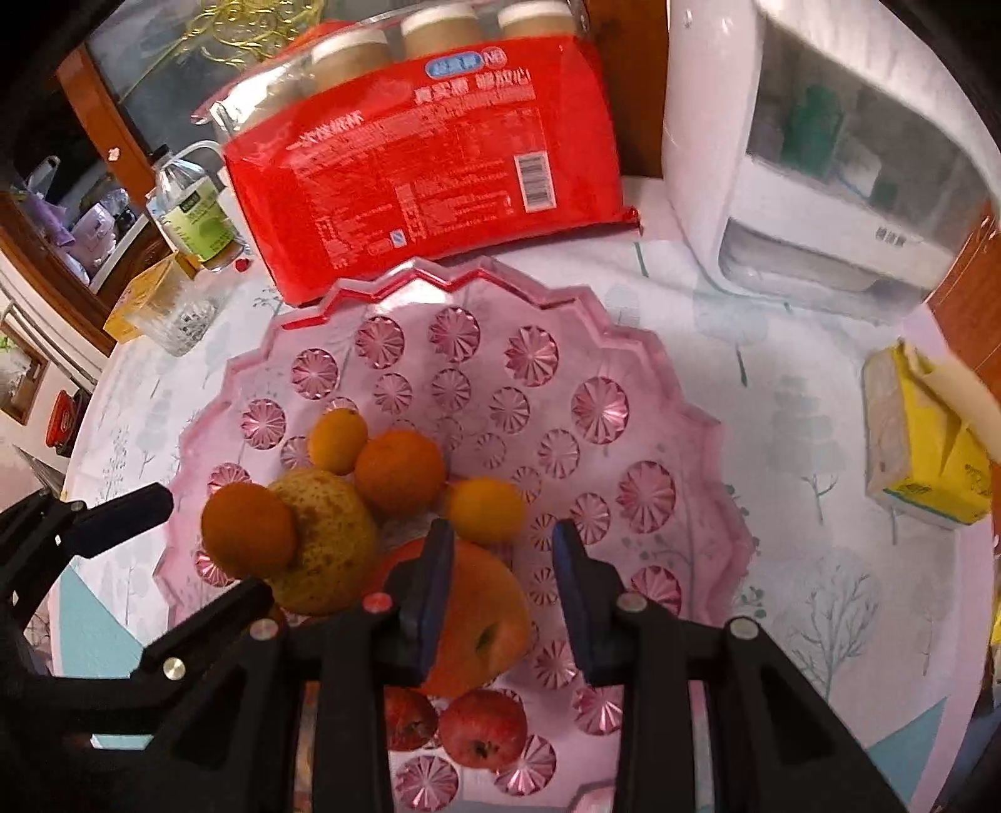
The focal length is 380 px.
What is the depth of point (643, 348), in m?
0.146
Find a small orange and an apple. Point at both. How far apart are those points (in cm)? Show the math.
Small orange: pixel (485, 510), depth: about 16.8 cm
Apple: pixel (482, 625), depth: about 12.4 cm
Gap in the image plane: about 3.4 cm
Depth gap = 16.8 - 12.4 = 4.4 cm
Total distance = sqrt(gap in the image plane^2 + depth gap^2) = sqrt(3.4^2 + 4.4^2) = 5.6 cm
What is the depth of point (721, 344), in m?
0.219
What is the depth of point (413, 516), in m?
0.186
